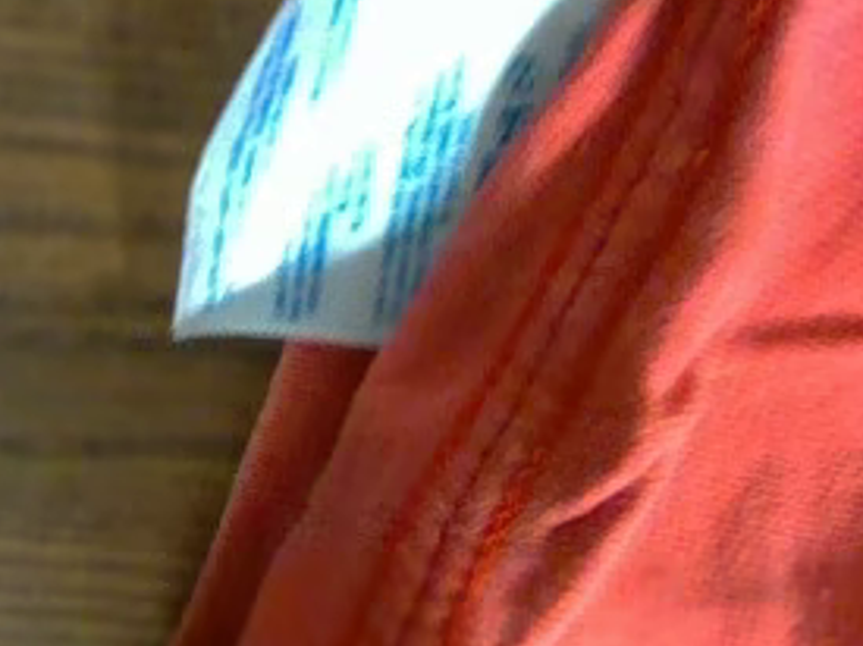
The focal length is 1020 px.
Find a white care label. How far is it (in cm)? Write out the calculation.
Position in the image: (425, 39)
Edges: (255, 61), (470, 196)
Apparent size = √((470 − 255)² + (196 − 61)²) = 254 px
True size ≈ 2.1 cm
Depth = focal length × true size / apparent size = 1020 × 2.1 / 254 = 8.4 cm
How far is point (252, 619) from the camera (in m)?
0.090
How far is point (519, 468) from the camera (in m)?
0.083
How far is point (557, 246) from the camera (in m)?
0.084
